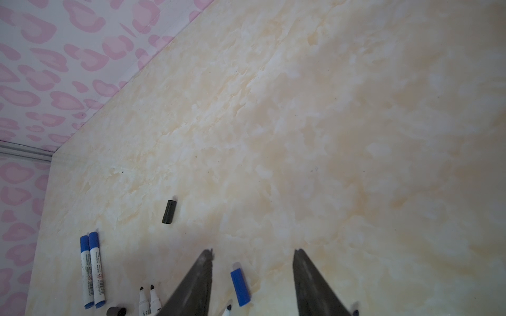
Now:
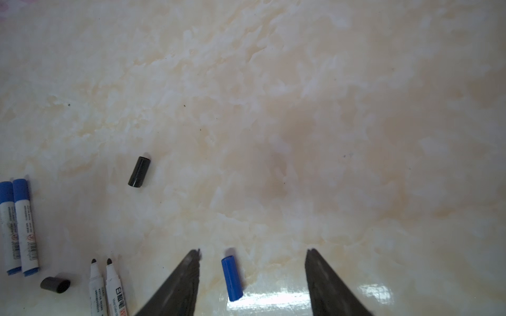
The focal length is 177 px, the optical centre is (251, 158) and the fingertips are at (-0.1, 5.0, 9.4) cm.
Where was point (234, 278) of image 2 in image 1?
[242, 287]
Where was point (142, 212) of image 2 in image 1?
[172, 243]
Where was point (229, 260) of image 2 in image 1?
[236, 271]
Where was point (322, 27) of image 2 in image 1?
[281, 80]
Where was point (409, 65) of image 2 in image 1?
[347, 92]
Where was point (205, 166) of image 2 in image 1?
[214, 199]
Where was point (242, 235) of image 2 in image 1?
[245, 249]
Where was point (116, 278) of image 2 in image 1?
[157, 300]
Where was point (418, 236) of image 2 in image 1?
[382, 227]
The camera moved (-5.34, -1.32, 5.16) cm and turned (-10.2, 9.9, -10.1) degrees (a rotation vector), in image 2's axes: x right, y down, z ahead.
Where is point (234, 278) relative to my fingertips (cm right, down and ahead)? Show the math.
Match in image 1: (242, 287)
Lens distortion: small
Corrected for the turn = (242, 287) rotated by (10.2, -9.9, 10.1) degrees = (195, 241)
Disparity in x = 195 - 234 = -39 px
Pixels from centre = 195 - 251 = -56 px
Depth = (focal length * move right - pixels from centre * move ahead) / disparity = (177 * (-5.34) - (-56) * 5.16) / (-39) = (-945.18 - (-288.96)) / (-39) = -656.22 / (-39) = 16.8 cm
Right of the camera ~ -1.6 cm
Down from the camera ~ 10.7 cm
Offset = (right, down, depth) - fingertips = (-1.6, 10.7, 16.8) - (-0.1, 5.0, 9.4) = (-1.5, 5.7, 7.4) cm
Is that point where the fingertips would close? no
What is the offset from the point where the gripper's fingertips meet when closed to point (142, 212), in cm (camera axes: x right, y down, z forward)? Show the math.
Match in image 1: (172, 243)
Lens distortion: small, but non-square pixels can throw off triangulation
Depth ~ 21.9 cm
Right of the camera ~ -13.5 cm
Down from the camera ~ 6.2 cm
Offset = (right, down, depth) - fingertips = (-13.5, 6.2, 21.9) - (-0.1, 5.0, 9.4) = (-13.4, 1.2, 12.5) cm
Is that point where the fingertips would close? no
